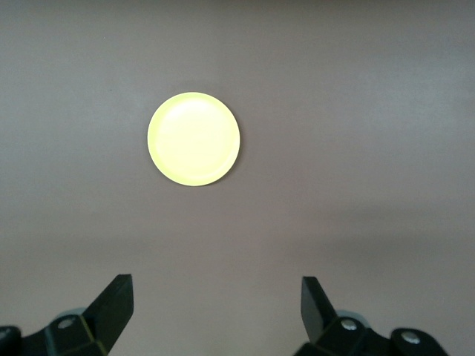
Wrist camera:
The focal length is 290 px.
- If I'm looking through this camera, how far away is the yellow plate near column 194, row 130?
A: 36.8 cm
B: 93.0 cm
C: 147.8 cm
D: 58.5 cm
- D: 58.5 cm
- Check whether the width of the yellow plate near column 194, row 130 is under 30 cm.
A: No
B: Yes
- B: Yes
